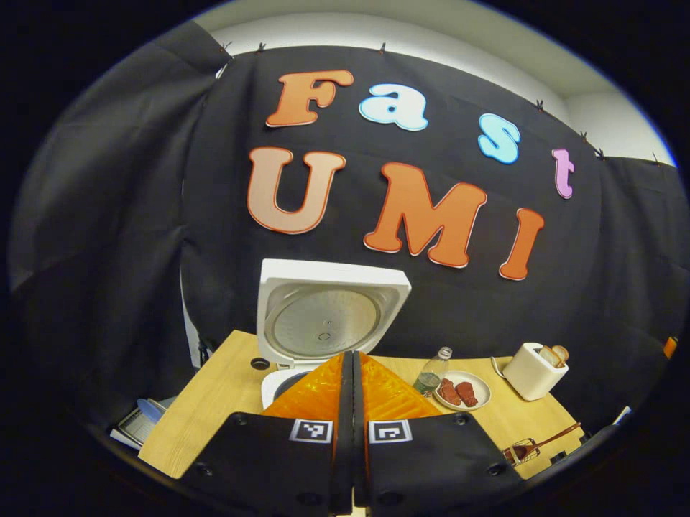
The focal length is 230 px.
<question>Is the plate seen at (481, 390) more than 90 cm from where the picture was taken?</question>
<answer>Nope.</answer>
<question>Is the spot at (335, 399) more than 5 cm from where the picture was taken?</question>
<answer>Yep.</answer>
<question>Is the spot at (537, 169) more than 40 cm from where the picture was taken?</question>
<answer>Yep.</answer>
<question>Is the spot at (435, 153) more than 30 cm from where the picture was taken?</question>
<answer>Yep.</answer>
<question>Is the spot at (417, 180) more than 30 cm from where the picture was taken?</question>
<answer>Yep.</answer>
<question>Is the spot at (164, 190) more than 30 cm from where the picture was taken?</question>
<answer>Yep.</answer>
